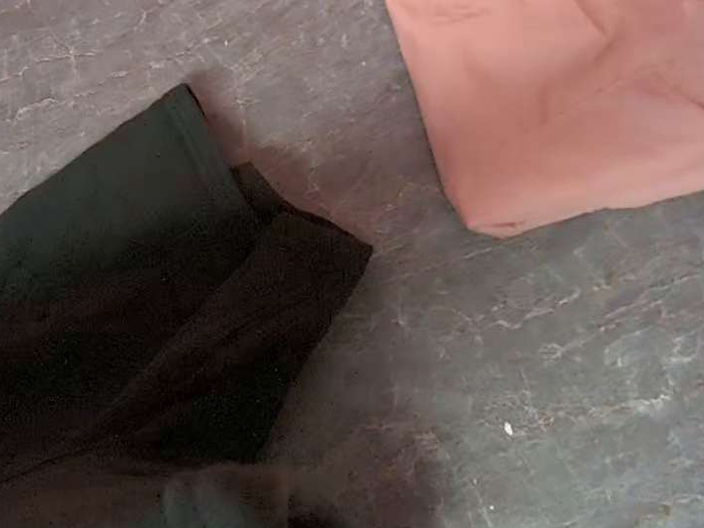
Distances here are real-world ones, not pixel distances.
Between point (143, 404) and point (635, 157), the distance is 30 cm.
Relative to the camera, point (143, 404) sits at a depth of 38 cm.
Weighing point (635, 157) against point (371, 92) for camera distance, the nearer is point (635, 157).
Point (445, 71) sits 42 cm from the camera.
